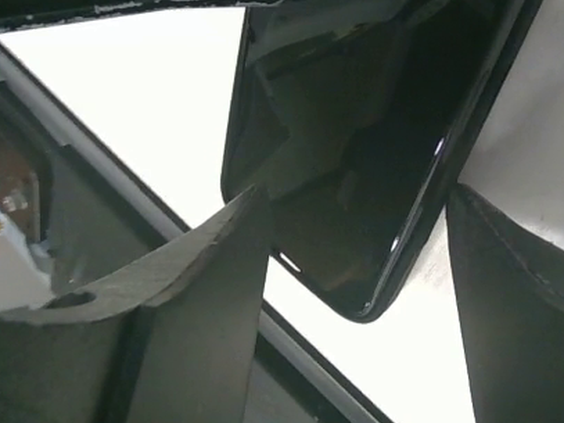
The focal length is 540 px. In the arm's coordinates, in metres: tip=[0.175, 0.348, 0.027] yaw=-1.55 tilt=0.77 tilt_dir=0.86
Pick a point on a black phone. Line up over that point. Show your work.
Black phone: at (369, 79)
Where the gripper would land: (370, 187)
Offset right in the image ≈ -0.001 m
Offset up in the image ≈ 0.031 m
Image right, in the arm's axes = (cos(yaw), sin(yaw)) = (cos(-1.55), sin(-1.55)) = (0.021, -1.000)
Image up, in the arm's axes = (-sin(yaw), cos(yaw)) = (1.000, 0.021)
Move = offset right · image right + offset up · image up = -0.001 · (0.021, -1.000) + 0.031 · (1.000, 0.021) = (0.031, 0.002) m
Goal = tip + move = (0.175, 0.348) + (0.031, 0.002) = (0.206, 0.350) m
Distance to move = √(0.031² + 0.002²) = 0.031 m
Lined up before moving (within 0.02 m)? 0.031 ≥ 0.02, so no
